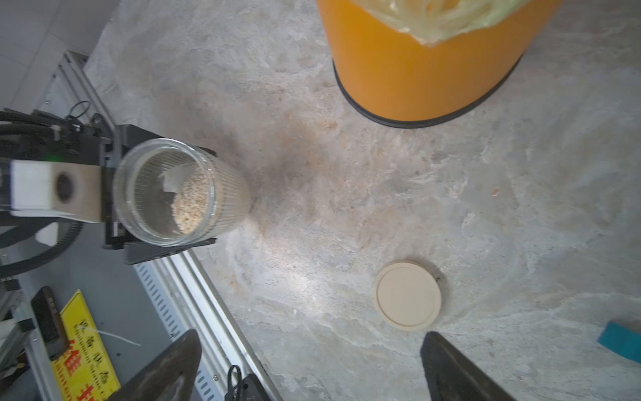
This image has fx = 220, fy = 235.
1. Estimate depth: the round cream lid @ [407, 295]. Report lengths in centimeters. No need to be exact.
29
2. How wide should I open the fingers to get around the round cream lid @ [407, 295]? Report lengths in centimeters. No need to be exact.
8
3. Estimate the distance from the camera to the jar @ [180, 194]. Report lengths in centimeters. No need to be exact.
21
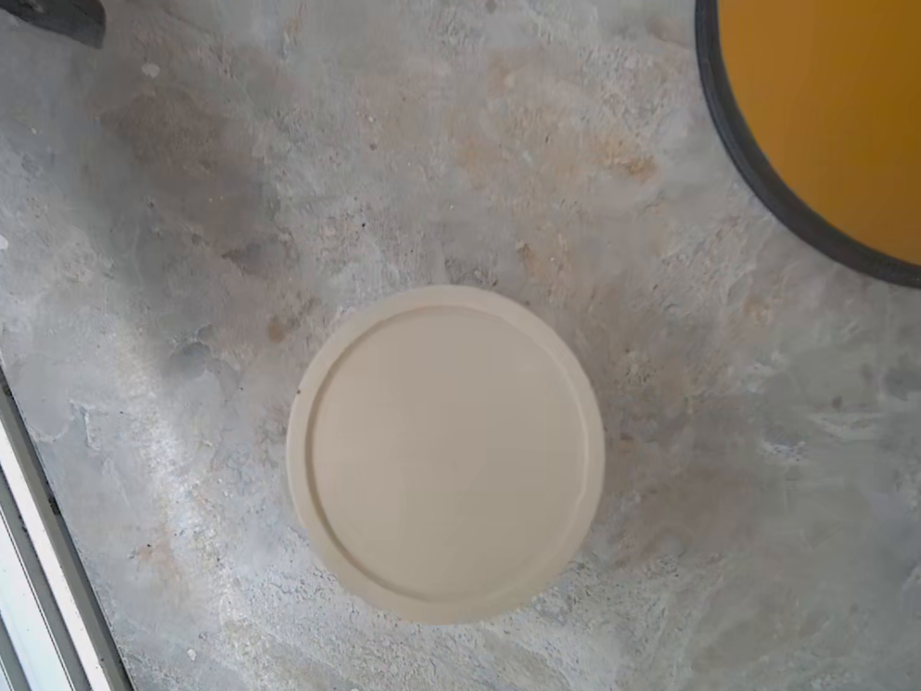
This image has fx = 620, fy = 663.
4. Estimate depth: the round cream lid @ [443, 451]. Report lengths in centimeters. No need to be exact.
16
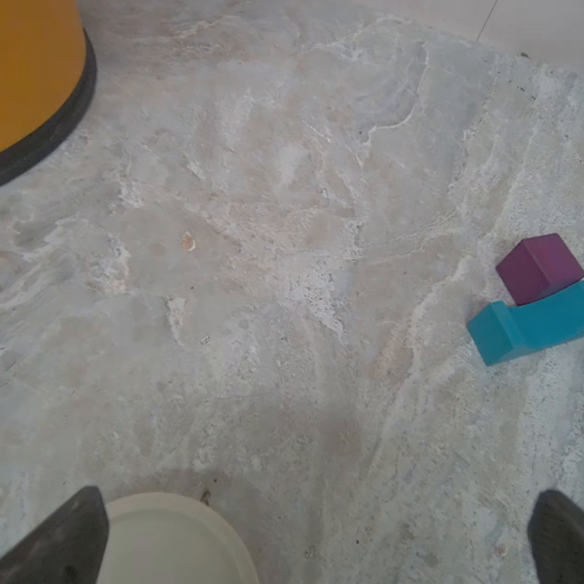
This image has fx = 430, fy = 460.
5. Estimate depth: the purple block @ [539, 267]. Report lengths in centimeters. No need to be exact.
25
